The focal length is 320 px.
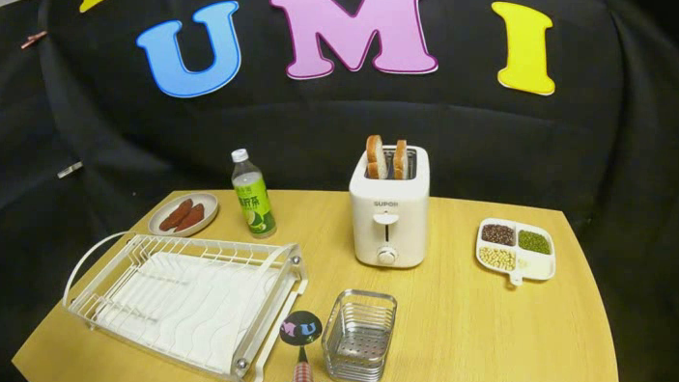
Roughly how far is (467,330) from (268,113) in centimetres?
70.8

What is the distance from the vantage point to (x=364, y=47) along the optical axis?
658 mm

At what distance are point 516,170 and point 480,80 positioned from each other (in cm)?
27.6

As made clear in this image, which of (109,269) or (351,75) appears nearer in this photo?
(109,269)

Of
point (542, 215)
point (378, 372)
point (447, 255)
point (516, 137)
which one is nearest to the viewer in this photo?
point (378, 372)

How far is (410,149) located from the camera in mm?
602

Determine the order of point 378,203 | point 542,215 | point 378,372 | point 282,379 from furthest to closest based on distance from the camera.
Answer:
point 542,215 > point 378,203 > point 282,379 > point 378,372

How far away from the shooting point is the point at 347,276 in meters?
0.50

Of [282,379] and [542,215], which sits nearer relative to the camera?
[282,379]

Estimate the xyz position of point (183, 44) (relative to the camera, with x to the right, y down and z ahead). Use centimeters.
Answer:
(-38.8, -48.7, 69.9)

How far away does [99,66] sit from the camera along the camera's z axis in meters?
0.74

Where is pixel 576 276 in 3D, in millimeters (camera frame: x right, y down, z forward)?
(429, 137, 431)

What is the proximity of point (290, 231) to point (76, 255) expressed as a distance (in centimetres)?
86.2

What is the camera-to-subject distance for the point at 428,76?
2.196 feet

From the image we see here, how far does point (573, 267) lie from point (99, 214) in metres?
1.42

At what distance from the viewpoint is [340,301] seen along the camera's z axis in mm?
348

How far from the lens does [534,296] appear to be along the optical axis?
40.7cm

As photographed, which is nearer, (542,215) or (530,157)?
(542,215)

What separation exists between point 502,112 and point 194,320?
2.677 ft

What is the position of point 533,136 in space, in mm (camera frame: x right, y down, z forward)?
(484, -188, 684)

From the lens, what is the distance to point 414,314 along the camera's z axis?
410 millimetres

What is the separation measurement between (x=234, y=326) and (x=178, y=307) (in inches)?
5.08

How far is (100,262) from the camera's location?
2.025 feet
